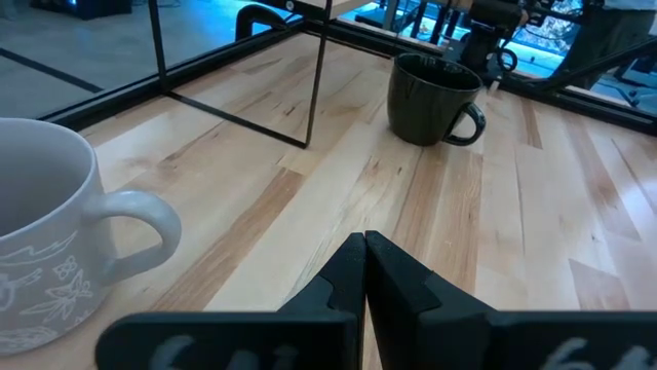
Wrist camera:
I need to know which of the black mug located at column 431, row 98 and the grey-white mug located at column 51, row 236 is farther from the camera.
black mug
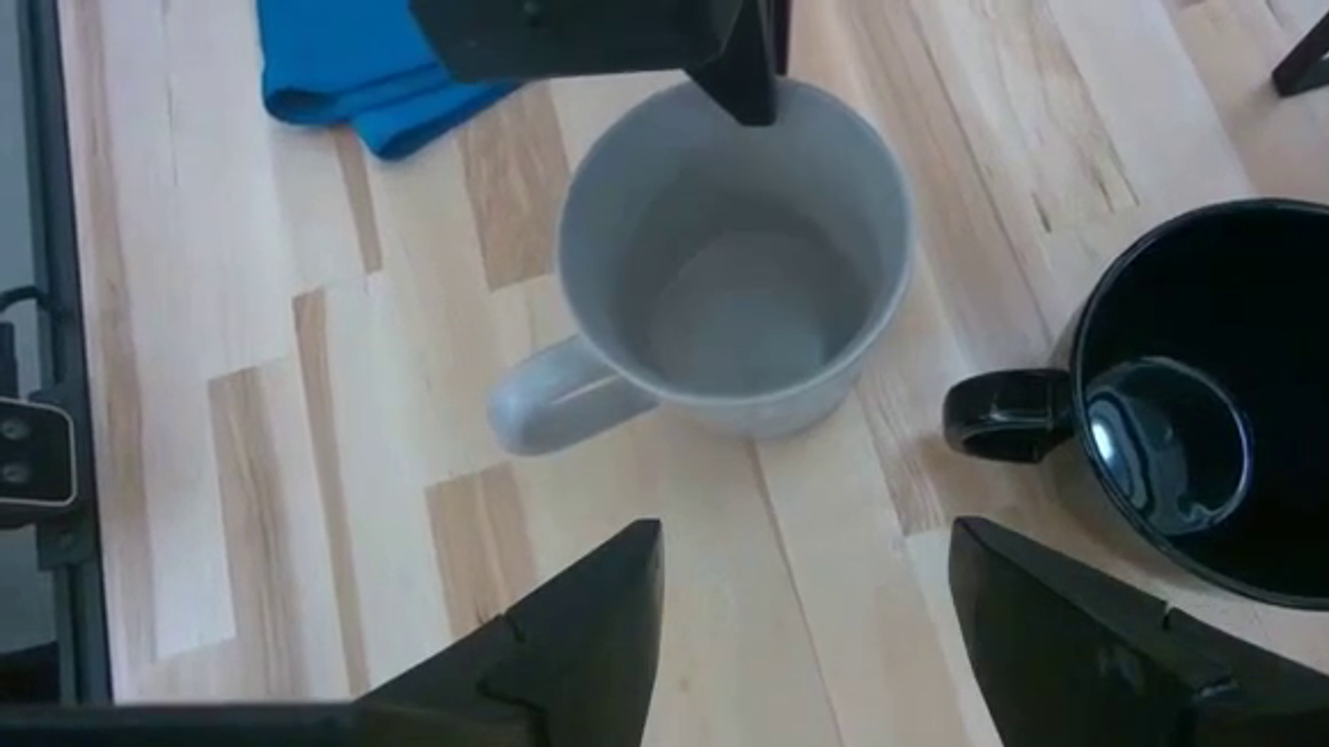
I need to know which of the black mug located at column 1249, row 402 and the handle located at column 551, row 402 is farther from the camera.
black mug
